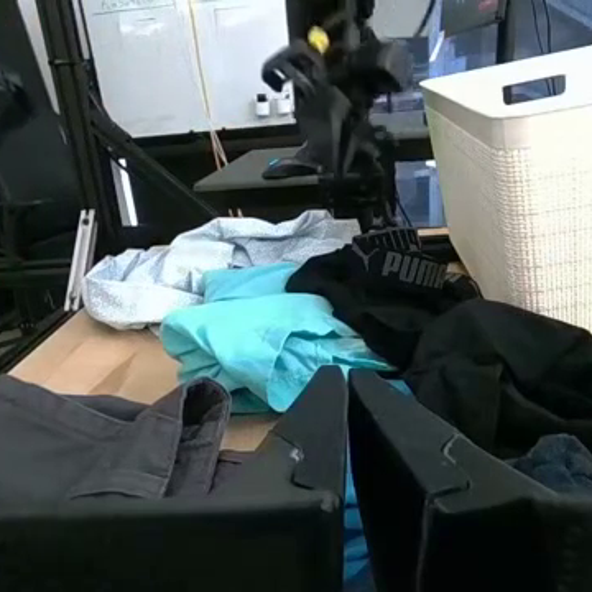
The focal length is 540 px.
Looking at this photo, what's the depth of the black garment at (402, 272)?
It's roughly 20.2 inches from the lens.
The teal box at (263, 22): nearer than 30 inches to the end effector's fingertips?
No teal box in view, so I can't say.
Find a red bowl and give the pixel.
No red bowl in view, so I can't say.
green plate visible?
no
